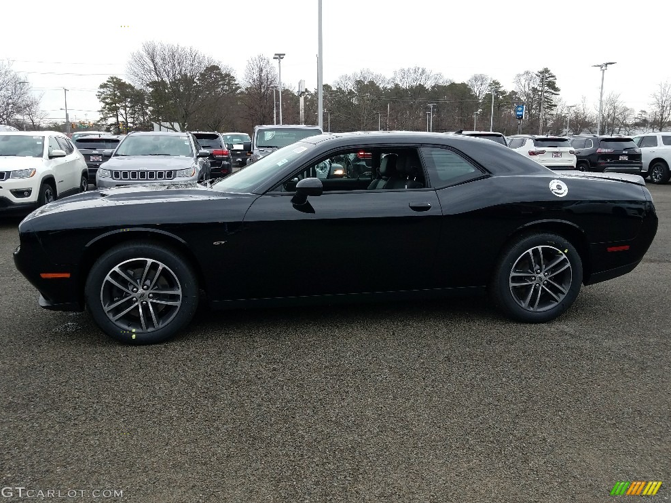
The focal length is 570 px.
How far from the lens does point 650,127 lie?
59.5 m

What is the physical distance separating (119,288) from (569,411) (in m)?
2.96

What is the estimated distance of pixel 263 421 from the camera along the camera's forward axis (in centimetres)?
296

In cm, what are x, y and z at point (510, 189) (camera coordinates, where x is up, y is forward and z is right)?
(48, 440, 136)

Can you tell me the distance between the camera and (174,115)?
49204 millimetres

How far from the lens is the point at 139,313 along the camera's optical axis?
3950 mm

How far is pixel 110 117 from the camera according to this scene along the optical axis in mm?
71893

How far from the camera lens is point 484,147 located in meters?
4.60

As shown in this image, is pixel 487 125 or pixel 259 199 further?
pixel 487 125

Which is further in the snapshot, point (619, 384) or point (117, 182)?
point (117, 182)

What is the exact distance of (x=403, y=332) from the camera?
14.1 ft

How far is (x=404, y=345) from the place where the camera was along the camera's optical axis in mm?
4044

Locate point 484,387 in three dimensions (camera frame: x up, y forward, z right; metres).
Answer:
(-0.81, 3.38, 0.89)

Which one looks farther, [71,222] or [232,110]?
[232,110]

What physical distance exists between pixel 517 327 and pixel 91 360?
124 inches

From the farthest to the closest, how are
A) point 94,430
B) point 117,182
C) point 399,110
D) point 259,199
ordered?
point 399,110 > point 117,182 > point 259,199 > point 94,430

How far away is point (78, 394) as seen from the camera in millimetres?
3214

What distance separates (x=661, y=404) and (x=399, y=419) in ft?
4.92

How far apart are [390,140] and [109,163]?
6.97 metres

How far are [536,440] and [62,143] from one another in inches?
430

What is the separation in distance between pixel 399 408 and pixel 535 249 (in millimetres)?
2038

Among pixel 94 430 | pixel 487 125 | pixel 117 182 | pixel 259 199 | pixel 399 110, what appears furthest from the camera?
pixel 487 125

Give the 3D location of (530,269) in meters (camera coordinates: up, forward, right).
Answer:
(-0.15, 4.52, 1.56)
